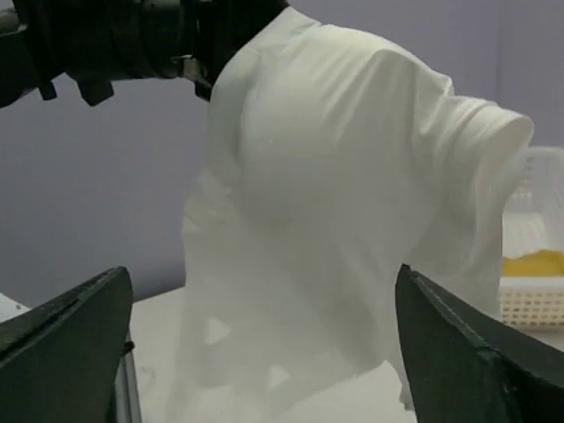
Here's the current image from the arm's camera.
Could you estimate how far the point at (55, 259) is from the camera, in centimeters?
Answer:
approx. 78.2 centimeters
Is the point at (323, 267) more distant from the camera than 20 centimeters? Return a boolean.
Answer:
true
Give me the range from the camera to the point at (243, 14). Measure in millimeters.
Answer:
approx. 307 millimeters
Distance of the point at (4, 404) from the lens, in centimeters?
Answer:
approx. 8.3 centimeters
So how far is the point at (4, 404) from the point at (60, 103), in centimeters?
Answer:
approx. 68.5 centimeters
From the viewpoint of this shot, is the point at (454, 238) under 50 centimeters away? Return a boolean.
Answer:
true
